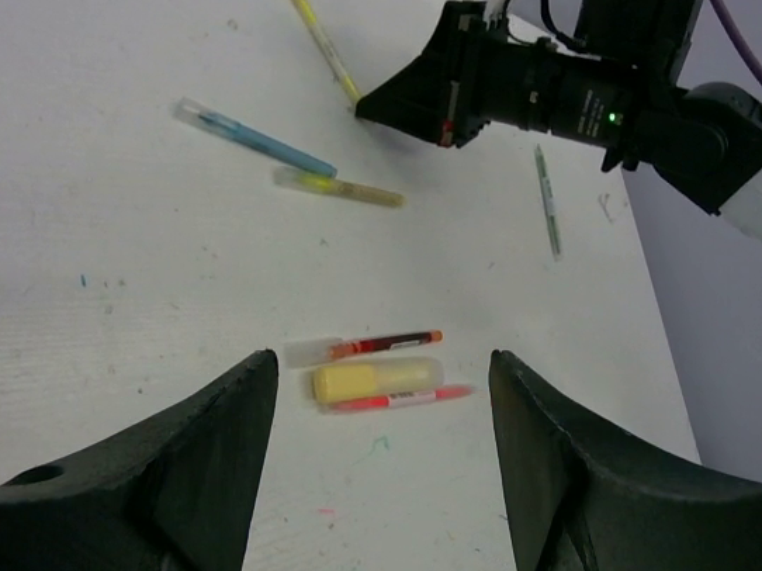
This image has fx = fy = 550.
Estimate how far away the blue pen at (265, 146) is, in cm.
36.8
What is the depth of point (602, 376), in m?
0.63
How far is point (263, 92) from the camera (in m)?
0.39
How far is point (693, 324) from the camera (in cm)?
80.9
